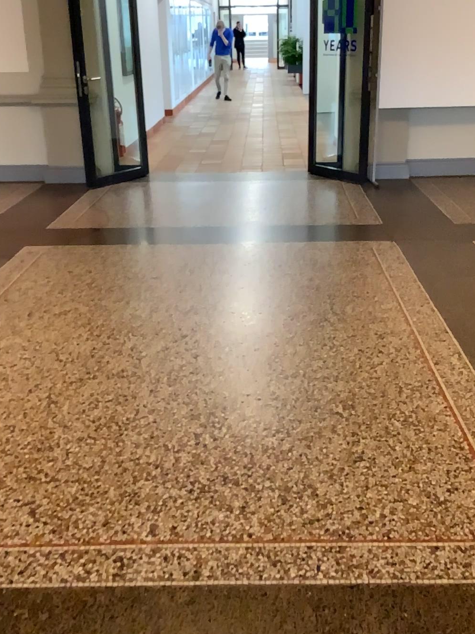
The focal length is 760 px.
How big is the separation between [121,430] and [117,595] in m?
0.94

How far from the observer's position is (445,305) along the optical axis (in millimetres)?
4246

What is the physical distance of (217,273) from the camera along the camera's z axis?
487 centimetres

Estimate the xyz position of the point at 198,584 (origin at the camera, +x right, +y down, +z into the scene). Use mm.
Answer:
(-108, 755, 2163)

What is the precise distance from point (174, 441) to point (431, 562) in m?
1.10

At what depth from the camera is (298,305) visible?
4308mm

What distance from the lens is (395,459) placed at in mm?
2760

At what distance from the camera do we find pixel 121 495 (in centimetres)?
259

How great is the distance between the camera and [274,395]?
10.8 ft

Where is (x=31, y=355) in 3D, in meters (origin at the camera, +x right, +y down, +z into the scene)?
(-1.00, 0.19, 3.74)

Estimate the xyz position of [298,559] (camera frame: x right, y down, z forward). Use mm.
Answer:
(182, 714, 2248)

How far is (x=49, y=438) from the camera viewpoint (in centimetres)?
297

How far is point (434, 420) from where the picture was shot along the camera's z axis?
303cm

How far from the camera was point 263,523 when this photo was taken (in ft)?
7.94

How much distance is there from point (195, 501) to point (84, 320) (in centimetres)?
187
